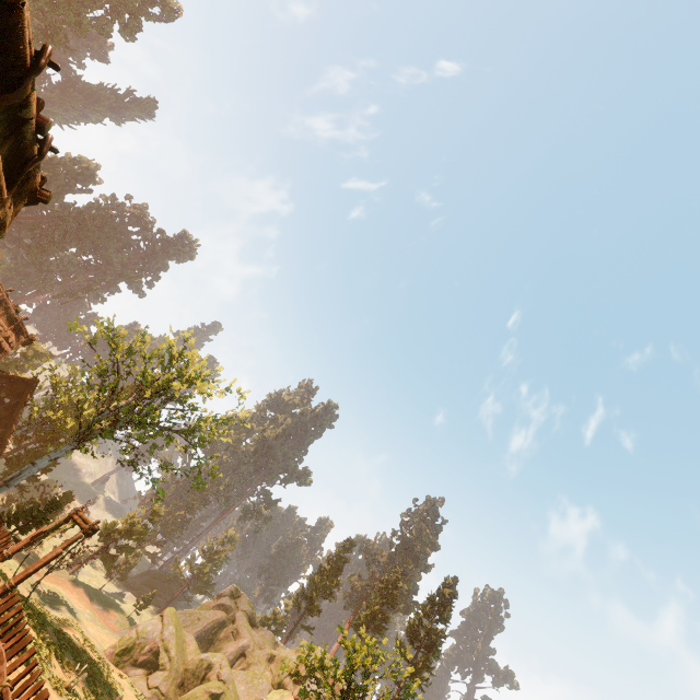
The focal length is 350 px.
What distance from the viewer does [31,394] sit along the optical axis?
3173 centimetres

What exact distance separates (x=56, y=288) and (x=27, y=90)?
87.0m

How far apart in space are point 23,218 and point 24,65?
80.4 m

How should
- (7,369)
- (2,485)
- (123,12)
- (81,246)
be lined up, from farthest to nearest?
(81,246) > (123,12) > (7,369) > (2,485)

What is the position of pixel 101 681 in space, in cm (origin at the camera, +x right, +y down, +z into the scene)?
(-1477, 1971, 2078)

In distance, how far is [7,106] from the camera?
5984mm

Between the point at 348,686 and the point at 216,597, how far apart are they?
3533cm

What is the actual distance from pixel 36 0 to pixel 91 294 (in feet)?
162

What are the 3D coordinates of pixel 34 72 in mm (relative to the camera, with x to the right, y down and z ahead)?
(-5290, -4648, 5867)

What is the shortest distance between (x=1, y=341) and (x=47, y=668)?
17.8m

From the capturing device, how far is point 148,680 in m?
27.4

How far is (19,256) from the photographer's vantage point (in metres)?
72.6

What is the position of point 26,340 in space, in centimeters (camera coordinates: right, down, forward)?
(-2160, -62, 2339)

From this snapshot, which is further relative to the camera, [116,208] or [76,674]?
[116,208]

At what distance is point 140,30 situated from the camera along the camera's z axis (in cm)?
5884

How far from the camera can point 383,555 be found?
7006 centimetres

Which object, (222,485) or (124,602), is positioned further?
(222,485)

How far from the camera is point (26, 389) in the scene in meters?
30.5

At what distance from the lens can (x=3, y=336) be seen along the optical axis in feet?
70.8

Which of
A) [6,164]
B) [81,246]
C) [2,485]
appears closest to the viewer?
[6,164]

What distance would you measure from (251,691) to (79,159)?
87.6 m

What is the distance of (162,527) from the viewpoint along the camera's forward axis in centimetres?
6794

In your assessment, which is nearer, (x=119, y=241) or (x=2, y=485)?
(x=2, y=485)
